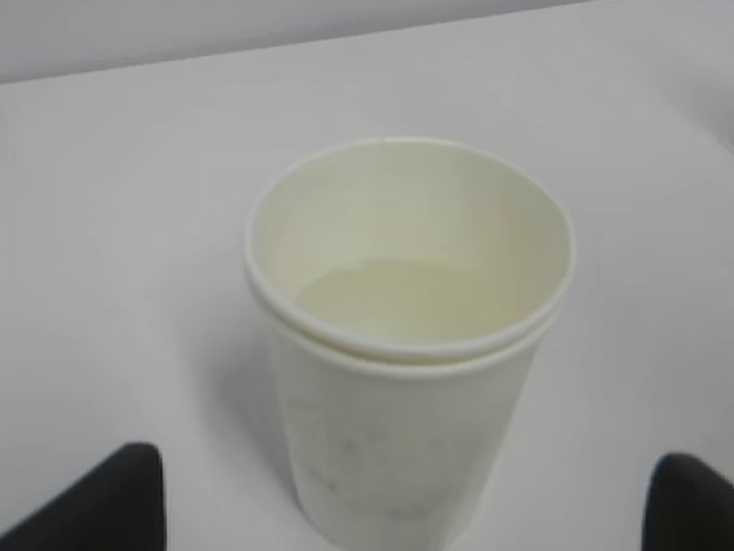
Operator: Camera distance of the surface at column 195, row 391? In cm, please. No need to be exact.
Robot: Estimated at 24 centimeters.
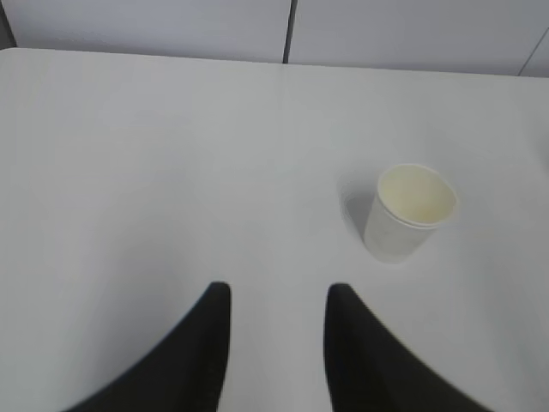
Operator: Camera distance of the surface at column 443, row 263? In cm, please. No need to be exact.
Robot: Estimated at 44 centimeters.
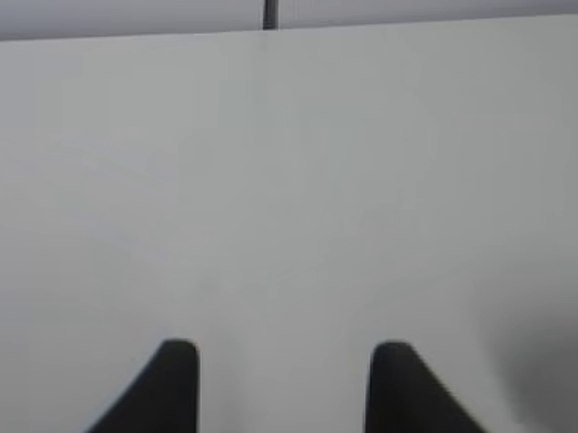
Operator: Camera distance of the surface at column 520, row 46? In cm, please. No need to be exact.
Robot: Estimated at 47 centimeters.
